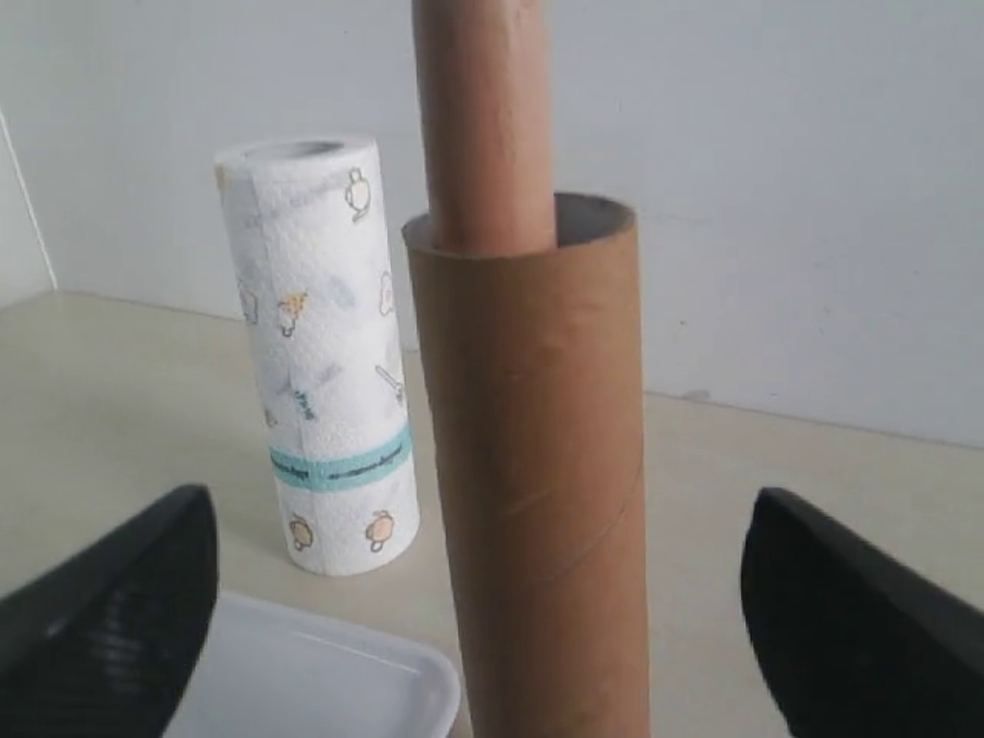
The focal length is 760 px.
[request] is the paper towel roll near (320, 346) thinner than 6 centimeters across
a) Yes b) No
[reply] b) No
